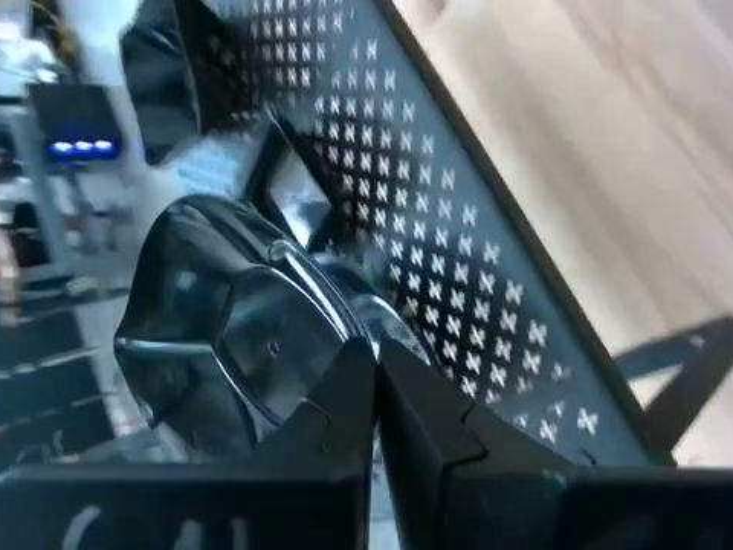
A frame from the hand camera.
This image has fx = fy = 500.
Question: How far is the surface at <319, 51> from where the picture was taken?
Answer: 0.221m

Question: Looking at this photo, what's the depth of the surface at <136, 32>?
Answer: 0.289m

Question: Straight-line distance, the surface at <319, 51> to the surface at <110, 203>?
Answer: 3.601m

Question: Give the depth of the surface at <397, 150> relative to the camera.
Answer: 0.200m

